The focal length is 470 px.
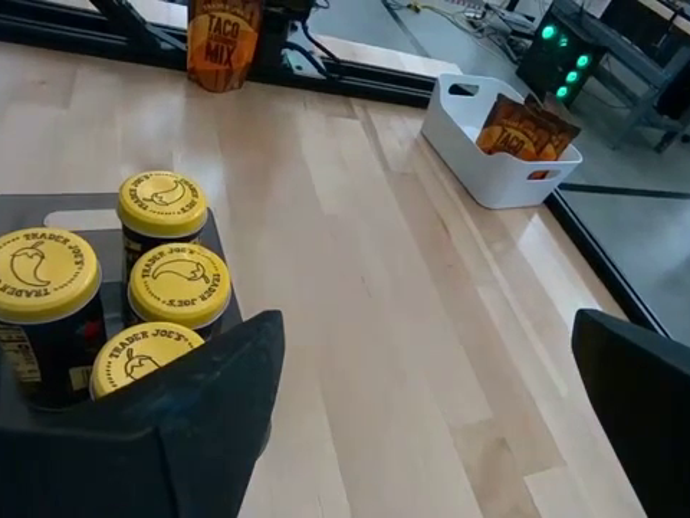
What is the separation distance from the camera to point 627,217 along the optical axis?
2.735 m

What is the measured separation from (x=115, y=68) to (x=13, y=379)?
1.323ft

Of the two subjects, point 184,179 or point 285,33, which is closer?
point 184,179

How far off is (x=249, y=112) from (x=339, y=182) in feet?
0.491

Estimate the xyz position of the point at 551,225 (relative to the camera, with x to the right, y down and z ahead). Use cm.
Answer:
(27.8, -4.5, 60.5)

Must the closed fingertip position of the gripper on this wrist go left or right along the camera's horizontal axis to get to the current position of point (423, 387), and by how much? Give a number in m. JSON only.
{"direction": "right", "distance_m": 0.046}

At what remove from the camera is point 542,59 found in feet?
12.422

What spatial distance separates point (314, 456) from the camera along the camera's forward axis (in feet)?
1.043

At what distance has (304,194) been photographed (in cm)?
50.1

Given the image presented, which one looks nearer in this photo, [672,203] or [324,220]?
[324,220]

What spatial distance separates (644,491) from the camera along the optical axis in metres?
0.079

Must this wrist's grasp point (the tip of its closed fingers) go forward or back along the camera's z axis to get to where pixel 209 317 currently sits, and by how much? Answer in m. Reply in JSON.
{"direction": "forward", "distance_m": 0.137}

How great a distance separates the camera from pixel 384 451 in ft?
1.092

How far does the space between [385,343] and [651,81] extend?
3831 millimetres

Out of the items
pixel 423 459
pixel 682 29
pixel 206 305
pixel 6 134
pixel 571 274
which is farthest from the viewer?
pixel 682 29

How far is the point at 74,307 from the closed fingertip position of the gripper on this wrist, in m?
0.194

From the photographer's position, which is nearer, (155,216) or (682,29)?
(155,216)

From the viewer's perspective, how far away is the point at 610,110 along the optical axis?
401.1cm

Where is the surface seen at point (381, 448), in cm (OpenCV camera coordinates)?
(2.7, 13.6, 33.4)

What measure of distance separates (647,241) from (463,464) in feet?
9.347

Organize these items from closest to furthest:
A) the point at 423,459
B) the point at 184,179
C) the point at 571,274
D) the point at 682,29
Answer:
the point at 184,179 → the point at 423,459 → the point at 571,274 → the point at 682,29

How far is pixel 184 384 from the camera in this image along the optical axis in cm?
7.1

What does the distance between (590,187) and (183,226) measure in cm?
311.3

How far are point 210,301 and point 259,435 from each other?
16.1cm

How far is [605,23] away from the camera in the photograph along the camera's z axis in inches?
139.73

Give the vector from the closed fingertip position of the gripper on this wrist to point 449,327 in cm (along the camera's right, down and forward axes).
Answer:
(7.9, 4.6, 32.2)

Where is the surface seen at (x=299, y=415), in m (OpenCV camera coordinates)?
(-0.031, 0.111, 0.335)
